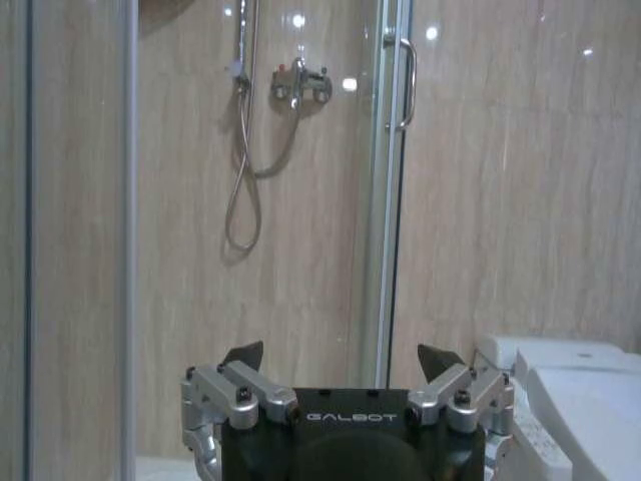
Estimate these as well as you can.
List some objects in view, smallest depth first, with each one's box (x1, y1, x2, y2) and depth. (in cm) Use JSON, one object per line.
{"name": "glass shower door", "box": [356, 0, 418, 388], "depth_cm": 74.4}
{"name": "chrome door handle", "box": [384, 34, 418, 131], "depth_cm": 75.6}
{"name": "white toilet", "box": [475, 336, 641, 481], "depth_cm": 80.6}
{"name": "chrome shower faucet", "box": [271, 57, 333, 110], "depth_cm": 108.6}
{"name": "metal shower hose", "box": [225, 84, 300, 254], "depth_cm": 113.0}

